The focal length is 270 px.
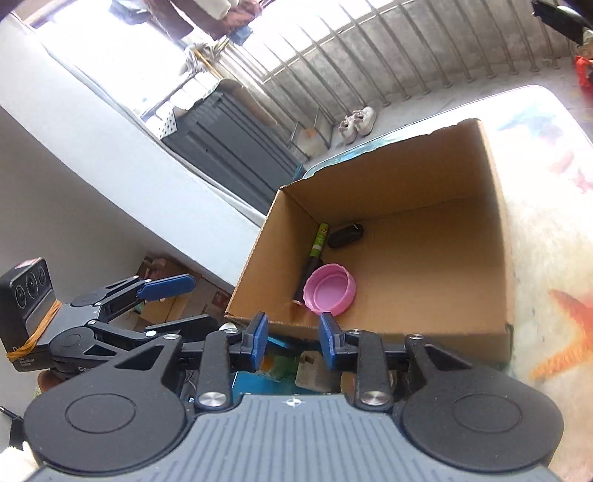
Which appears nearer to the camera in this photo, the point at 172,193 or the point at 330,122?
the point at 172,193

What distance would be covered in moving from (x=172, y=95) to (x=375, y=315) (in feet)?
6.05

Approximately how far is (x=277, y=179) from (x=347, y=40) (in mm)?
930

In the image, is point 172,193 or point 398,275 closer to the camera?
point 398,275

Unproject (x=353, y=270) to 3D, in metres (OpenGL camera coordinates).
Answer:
(0.080, -0.023, -0.370)

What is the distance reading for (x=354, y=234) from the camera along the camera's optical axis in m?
0.40

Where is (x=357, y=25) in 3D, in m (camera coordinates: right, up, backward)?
(0.337, 1.237, -1.097)

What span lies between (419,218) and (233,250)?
0.89 metres

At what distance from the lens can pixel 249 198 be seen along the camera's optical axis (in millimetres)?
1257

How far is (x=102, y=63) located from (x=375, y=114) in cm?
186.7

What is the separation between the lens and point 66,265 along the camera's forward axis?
106.5 cm

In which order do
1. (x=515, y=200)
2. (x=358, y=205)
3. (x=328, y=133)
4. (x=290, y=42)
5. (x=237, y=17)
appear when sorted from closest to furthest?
(x=515, y=200) < (x=358, y=205) < (x=237, y=17) < (x=290, y=42) < (x=328, y=133)

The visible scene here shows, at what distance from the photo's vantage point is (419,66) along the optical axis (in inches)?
46.82

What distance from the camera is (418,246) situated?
0.32m

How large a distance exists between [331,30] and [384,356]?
170.2cm

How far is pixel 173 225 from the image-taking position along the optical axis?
952 mm

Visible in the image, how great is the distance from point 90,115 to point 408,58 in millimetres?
1556

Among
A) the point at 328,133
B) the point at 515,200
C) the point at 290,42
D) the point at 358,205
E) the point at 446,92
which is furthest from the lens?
the point at 328,133

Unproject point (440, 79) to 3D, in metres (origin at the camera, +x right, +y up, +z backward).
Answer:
(0.829, 0.992, -1.194)

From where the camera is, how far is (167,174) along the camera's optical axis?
932mm

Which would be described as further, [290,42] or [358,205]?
[290,42]

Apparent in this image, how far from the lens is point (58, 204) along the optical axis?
3.366ft

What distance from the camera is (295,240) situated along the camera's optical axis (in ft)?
1.41
